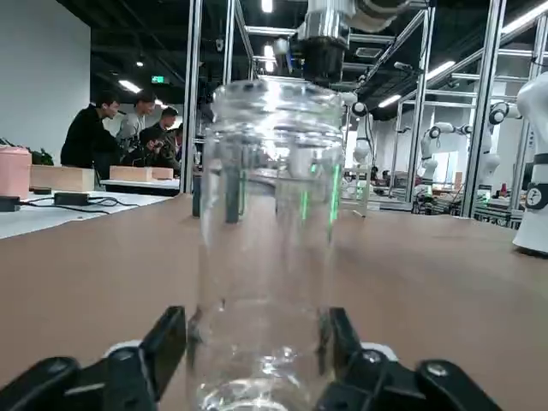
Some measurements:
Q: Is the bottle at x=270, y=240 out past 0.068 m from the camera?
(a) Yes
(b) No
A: a
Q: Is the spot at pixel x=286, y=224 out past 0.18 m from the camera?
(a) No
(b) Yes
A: a
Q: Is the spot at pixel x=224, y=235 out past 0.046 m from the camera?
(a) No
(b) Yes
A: b
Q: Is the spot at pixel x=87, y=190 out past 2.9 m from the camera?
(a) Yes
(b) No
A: b
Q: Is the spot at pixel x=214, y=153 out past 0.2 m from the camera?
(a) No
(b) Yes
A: a
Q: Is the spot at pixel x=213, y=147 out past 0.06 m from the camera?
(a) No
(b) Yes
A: b
